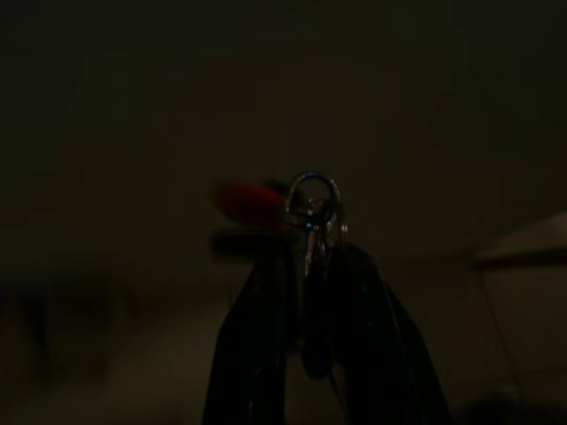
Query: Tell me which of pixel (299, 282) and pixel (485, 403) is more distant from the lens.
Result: Pixel (485, 403)
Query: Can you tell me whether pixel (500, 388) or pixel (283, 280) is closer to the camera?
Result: Pixel (283, 280)
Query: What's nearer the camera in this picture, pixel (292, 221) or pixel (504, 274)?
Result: Pixel (292, 221)
